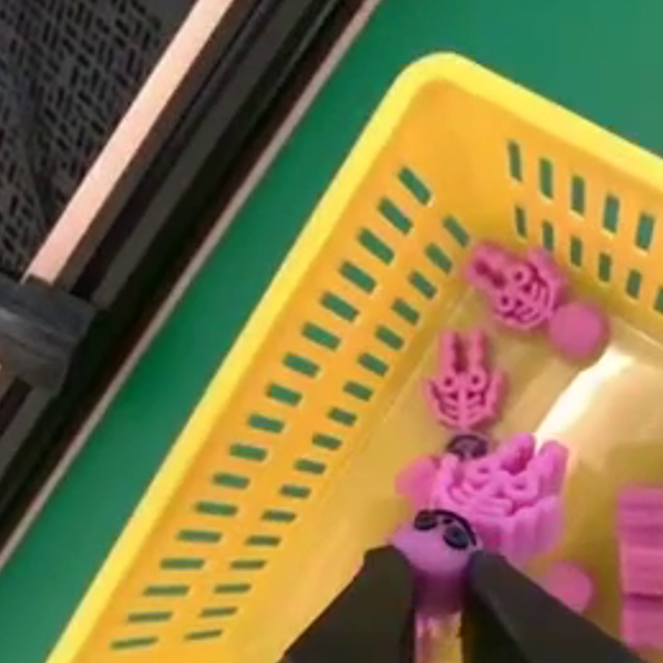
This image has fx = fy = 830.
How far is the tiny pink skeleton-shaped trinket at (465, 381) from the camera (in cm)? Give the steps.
Actual span ~ 2.4 cm
Endpoints: (465, 331), (465, 431)
Span in the image = 431 - 331 = 100 px
Depth = focal length * actual span / span in the image = 830 * 2.4 / 100 = 19.9 cm
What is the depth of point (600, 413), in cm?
18.8
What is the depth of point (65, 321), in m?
0.17
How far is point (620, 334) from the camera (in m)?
0.19
